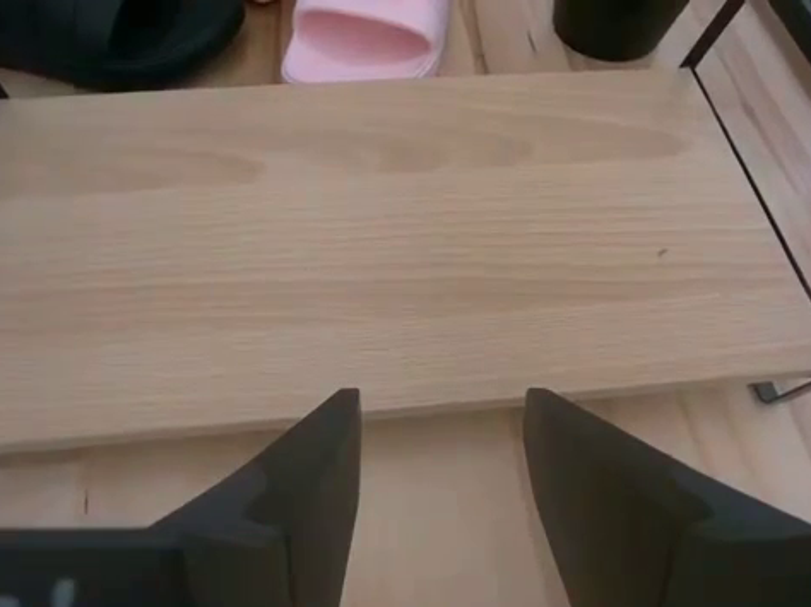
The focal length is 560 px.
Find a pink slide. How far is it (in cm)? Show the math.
Position in the image: (361, 40)
Endpoints: (291, 41), (443, 41)
Size in the image = 443 − 291 = 152 px
True size ≈ 10.0 cm
Distance = focal length × true size ÷ size in the image = 560 × 10.0 ÷ 152 = 36.8 cm
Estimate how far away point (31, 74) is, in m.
0.378
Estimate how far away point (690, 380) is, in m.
0.237
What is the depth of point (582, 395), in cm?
23.6
